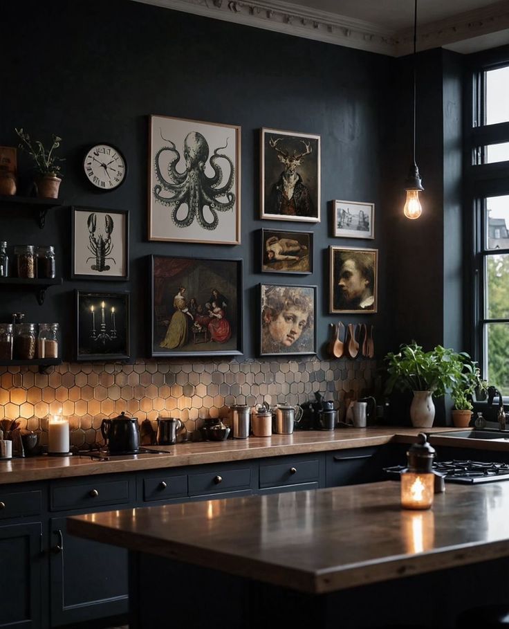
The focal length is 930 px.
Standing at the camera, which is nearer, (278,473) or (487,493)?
(487,493)

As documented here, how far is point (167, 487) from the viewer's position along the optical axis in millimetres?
5195

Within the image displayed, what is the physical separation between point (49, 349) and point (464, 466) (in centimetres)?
235

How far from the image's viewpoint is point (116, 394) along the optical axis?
18.7 ft

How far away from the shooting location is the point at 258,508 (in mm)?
3453

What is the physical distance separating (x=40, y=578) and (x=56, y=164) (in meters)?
2.37

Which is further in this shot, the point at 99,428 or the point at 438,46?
the point at 438,46

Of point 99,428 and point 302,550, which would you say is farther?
point 99,428

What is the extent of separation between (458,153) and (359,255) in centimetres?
106

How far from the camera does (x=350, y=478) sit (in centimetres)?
604

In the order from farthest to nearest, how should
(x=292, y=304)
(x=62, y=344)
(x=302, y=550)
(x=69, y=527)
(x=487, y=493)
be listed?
(x=292, y=304), (x=62, y=344), (x=487, y=493), (x=69, y=527), (x=302, y=550)

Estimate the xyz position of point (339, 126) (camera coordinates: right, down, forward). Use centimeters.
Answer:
(63, -138, 689)

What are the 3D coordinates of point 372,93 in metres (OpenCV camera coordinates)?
(0.90, -1.68, 7.12)

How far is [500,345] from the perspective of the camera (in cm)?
680

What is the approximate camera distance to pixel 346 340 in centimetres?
687

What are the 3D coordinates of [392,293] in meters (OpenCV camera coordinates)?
(1.06, -0.16, 7.18)

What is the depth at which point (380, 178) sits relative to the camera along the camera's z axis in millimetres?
7156

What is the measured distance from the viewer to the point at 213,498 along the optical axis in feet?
17.5

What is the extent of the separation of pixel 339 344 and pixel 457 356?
842 mm

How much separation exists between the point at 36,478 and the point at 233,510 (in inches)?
64.1

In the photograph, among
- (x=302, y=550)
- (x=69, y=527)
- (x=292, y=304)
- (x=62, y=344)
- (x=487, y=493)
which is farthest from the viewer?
(x=292, y=304)

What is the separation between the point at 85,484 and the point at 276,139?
2.83m

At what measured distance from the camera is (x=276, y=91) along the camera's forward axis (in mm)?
6527
